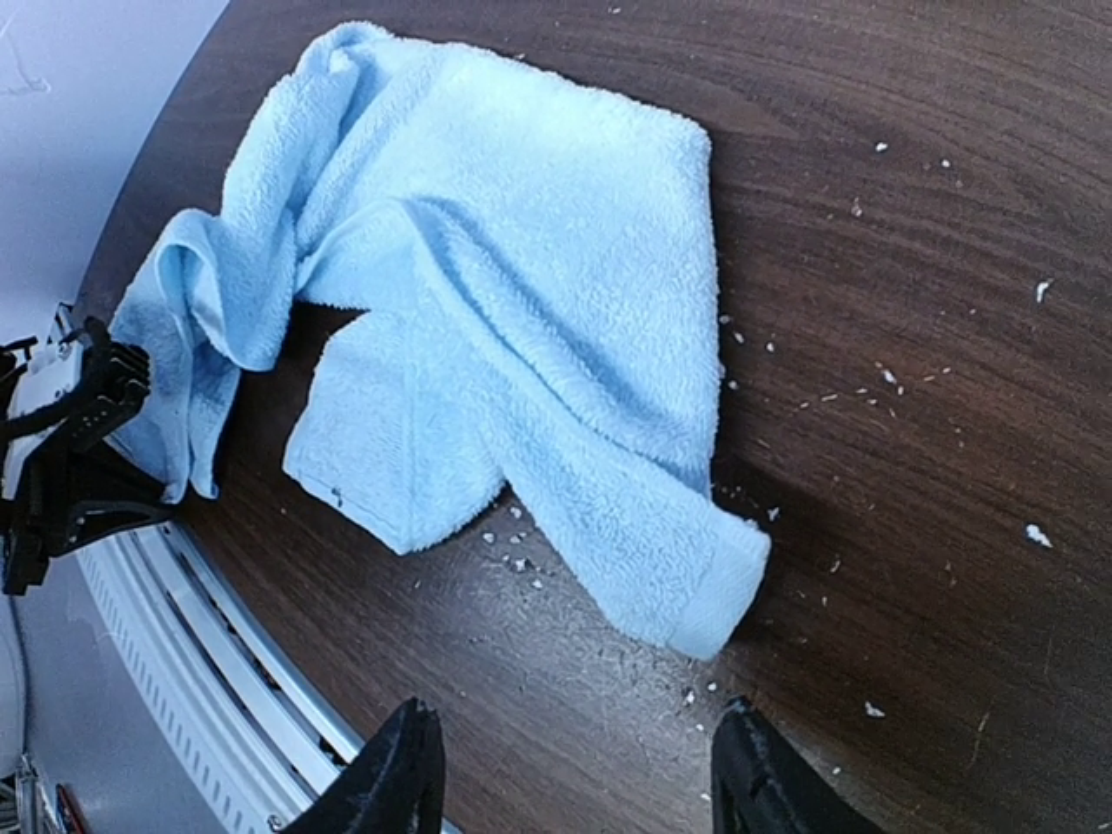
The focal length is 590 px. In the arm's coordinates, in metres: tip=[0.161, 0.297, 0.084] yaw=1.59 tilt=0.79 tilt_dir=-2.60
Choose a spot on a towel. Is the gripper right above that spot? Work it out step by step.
Towel: at (511, 212)
Spot straight below the gripper: (688, 660)
Error right in the picture: about -0.047 m
Error up in the picture: about 0.144 m
Picture right, in the arm's axes = (cos(yaw), sin(yaw)) = (cos(1.59), sin(1.59)) = (-0.019, 1.000)
Picture up, in the arm's axes = (-sin(yaw), cos(yaw)) = (-1.000, -0.019)
Move = error right * picture right + error up * picture up = -0.047 * (-0.019, 1.000) + 0.144 * (-1.000, -0.019) = (-0.143, -0.050) m
Target = tip + move = (0.161, 0.297) + (-0.143, -0.050) = (0.018, 0.247) m
Distance to move = sqrt((-0.143)^2 + (-0.050)^2) = 0.151 m
Lined up (within 0.02 m)? 0.151 >= 0.02, so no
